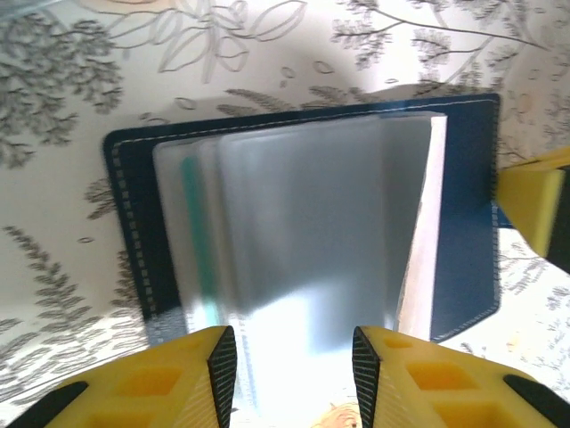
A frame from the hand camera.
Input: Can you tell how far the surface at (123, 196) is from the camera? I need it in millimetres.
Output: 100
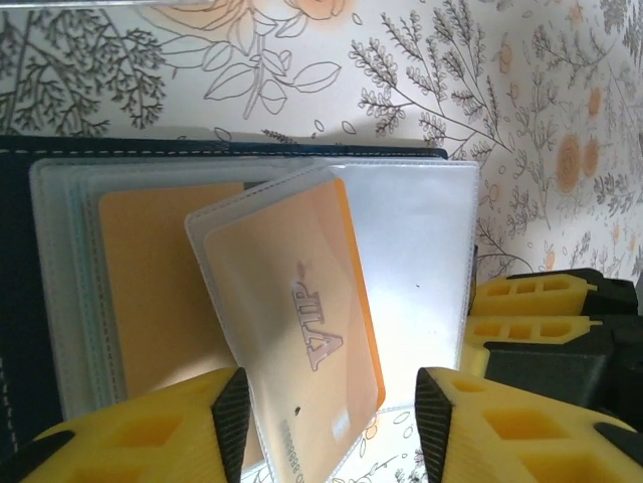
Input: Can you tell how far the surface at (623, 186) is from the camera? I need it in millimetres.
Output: 342
